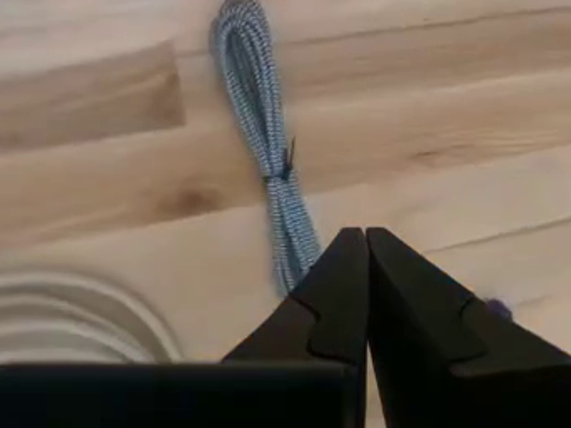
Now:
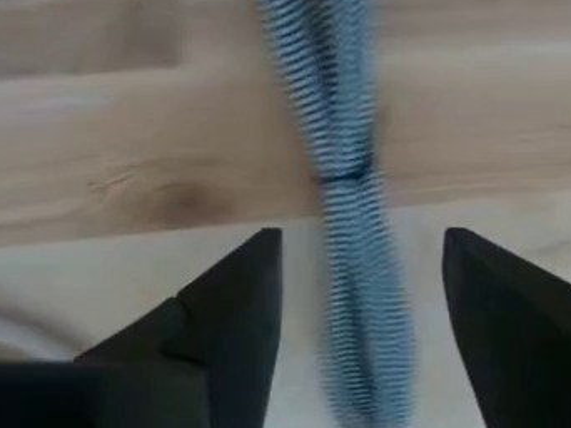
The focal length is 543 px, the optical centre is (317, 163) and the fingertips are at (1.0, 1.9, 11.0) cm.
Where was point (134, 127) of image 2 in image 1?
[160, 161]
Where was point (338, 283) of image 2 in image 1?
[280, 241]
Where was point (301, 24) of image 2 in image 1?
[245, 99]
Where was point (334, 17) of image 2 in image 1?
[264, 94]
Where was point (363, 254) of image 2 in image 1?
[292, 222]
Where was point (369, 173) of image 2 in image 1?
[290, 176]
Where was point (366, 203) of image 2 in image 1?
[291, 193]
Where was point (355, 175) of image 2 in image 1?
[283, 175]
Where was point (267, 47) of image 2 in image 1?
[231, 112]
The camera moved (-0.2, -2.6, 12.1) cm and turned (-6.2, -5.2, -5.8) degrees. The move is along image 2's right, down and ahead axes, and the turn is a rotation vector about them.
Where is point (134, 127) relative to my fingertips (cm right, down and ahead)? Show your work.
Match in image 1: (160, 161)
Lens distortion: small
Without the rotation = (160, 161) rotated by (6.2, 5.2, 5.8) degrees = (215, 90)
Shift in x = 215 − 134 = 81 px
Pixels from centre = 215 − 317 = -102 px
Depth = (focal length × move right − pixels from centre × move ahead) / shift = (543 × (-0.2) − (-102) × 12.1) / 81 = (-108.6 − (-1234.2)) / 81 = 1125.6 / 81 = 13.9 cm
Right of the camera = (x − centre x) × depth / focal length = (134 − 317) × 13.9 / 543 = -4.7 cm
Down from the camera = (y − centre y) × depth / focal length = (127 − 163) × 13.9 / 543 = -0.9 cm
From the fingertips = (right, down, depth) − fingertips = (-4.7, -0.9, 13.9) − (1.0, 1.9, 11.0) = (-5.7, -2.8, 2.9) cm
Would the fingertips close on that exact spot? no
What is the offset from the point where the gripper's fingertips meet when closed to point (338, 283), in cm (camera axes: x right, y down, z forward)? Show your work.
Match in image 1: (280, 241)
Lens distortion: small
Without the rotation = (280, 241) rotated by (6.2, 5.2, 5.8) degrees = (325, 180)
Shift in y = 180 − 283 = -103 px
Pixels from centre = 180 − 163 = 17 px
Depth = (focal length × move down − pixels from centre × move ahead) / shift = (543 × (-2.6) − 17 × 12.1) / (-103) = (-1411.8 − 205.7) / (-103) = -1617.5 / (-103) = 15.7 cm
Right of the camera = (x − centre x) × depth / focal length = (338 − 317) × 15.7 / 543 = 0.6 cm
Down from the camera = (y − centre y) × depth / focal length = (283 − 163) × 15.7 / 543 = 3.5 cm
From the fingertips = (right, down, depth) − fingertips = (0.6, 3.5, 15.7) − (1.0, 1.9, 11.0) = (-0.4, 1.6, 4.7) cm
Would the fingertips close on that exact spot? no
